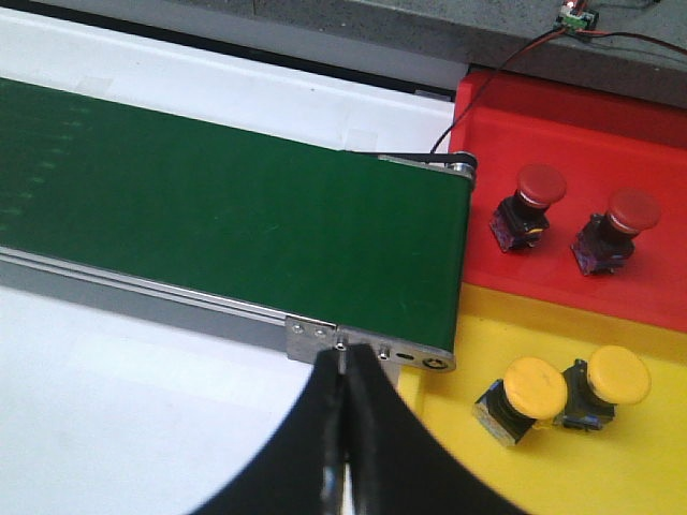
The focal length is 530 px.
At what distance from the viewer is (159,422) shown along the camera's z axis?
14.61 inches

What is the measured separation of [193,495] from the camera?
0.35 metres

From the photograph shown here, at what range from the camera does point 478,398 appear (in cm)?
39.4

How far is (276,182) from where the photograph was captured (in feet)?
1.32

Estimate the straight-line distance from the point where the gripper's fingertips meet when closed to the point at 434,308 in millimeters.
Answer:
246

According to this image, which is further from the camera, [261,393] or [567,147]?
[567,147]

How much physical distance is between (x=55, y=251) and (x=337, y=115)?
0.981 ft

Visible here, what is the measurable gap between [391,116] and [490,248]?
0.18 metres

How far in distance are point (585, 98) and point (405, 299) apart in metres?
0.32

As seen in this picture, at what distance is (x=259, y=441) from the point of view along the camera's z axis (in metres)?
0.37

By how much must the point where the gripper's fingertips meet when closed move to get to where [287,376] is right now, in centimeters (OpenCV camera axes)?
(-4.3, 6.6, 28.0)

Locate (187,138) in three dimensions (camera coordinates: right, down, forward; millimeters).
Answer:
(-121, -84, 421)

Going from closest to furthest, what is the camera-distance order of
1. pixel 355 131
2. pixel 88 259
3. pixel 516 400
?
1. pixel 516 400
2. pixel 88 259
3. pixel 355 131

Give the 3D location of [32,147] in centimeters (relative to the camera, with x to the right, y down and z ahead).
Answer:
(-23.4, -7.4, 40.6)

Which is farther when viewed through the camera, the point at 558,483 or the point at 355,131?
the point at 355,131

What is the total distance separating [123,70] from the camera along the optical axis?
559 millimetres

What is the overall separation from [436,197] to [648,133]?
0.940 feet

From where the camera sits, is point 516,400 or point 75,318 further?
point 75,318

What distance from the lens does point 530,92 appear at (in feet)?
1.76

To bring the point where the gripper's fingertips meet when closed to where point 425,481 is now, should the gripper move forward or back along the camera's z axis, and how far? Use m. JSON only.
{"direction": "back", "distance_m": 0.051}

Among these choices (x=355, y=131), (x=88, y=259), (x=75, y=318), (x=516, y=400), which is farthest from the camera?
(x=355, y=131)

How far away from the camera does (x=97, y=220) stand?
14.73 inches

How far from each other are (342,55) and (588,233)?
1.005 ft

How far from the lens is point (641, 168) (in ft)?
1.74

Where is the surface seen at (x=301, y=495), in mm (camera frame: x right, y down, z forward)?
(-5, 30, 64)

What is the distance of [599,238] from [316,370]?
396mm

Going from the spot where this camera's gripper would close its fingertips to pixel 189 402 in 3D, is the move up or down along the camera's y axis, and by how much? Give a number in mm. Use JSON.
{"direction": "down", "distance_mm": 81}
